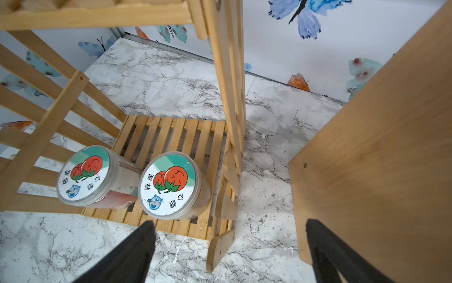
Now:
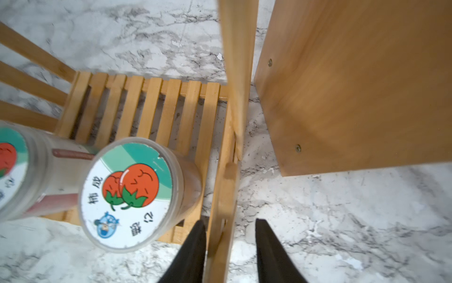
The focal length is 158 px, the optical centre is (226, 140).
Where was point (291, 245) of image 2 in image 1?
out of view
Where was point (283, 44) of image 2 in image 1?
[318, 164]
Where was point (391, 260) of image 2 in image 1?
out of view
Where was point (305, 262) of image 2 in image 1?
out of view
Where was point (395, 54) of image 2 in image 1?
[385, 234]
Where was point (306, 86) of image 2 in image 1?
[331, 206]
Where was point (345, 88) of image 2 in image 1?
[357, 229]
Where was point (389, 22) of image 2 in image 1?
[382, 215]
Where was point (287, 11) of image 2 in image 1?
[324, 148]
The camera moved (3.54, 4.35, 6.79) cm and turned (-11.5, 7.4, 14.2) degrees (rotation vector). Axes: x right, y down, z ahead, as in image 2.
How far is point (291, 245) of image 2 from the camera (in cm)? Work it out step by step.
In image 1: out of view, so can't triangulate
Depth by eye ≈ 20.6 cm
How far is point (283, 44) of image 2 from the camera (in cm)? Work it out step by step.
In image 1: (318, 164)
Lens distortion: small, but non-square pixels can throw off triangulation
Depth by eye ≈ 14.7 cm
